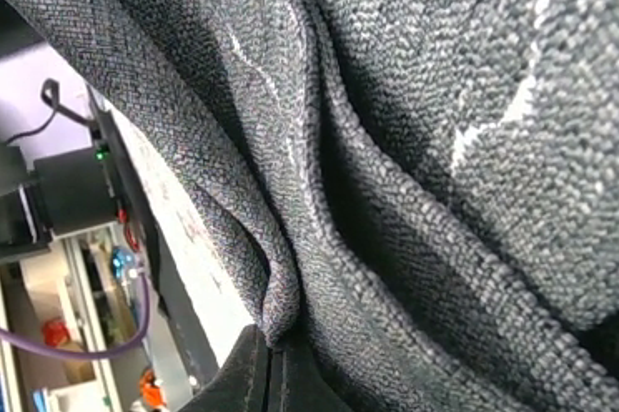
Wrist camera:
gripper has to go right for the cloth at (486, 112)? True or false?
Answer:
True.
